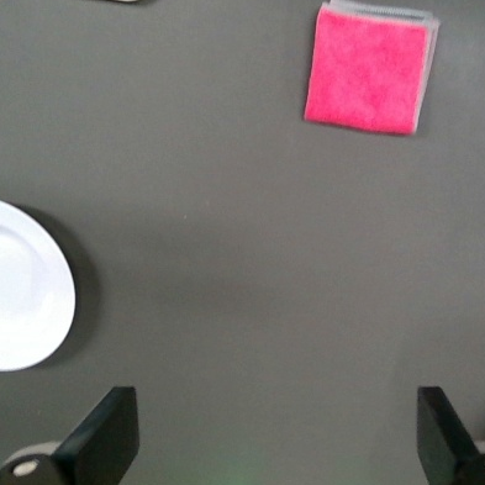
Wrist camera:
Question: Which image half, right or left, should the arm drop a lid in so it is on the other side from the pink cloth at pixel [370, 68]?
Answer: Left

Question: For someone standing in front of the camera and facing it, is the pink cloth at pixel [370, 68] to their right or left?
Answer: Left

